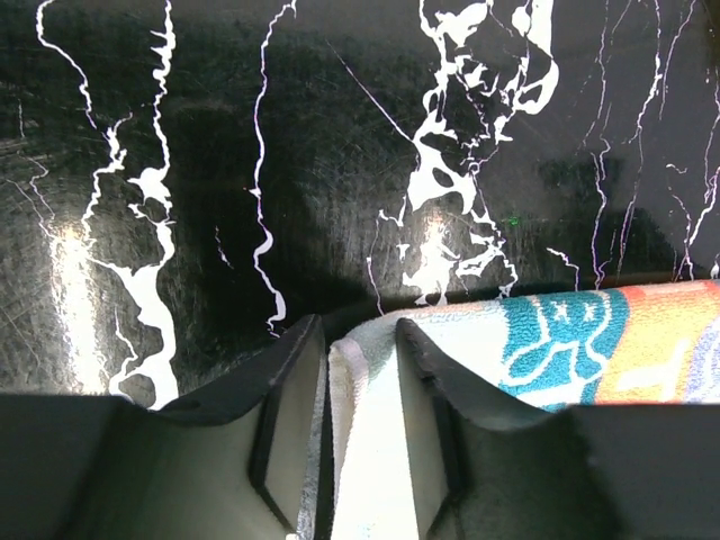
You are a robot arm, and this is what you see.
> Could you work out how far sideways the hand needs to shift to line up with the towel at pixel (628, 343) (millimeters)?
117 millimeters to the right, roughly.
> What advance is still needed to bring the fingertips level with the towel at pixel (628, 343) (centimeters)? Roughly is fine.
I'd say 2 centimeters.
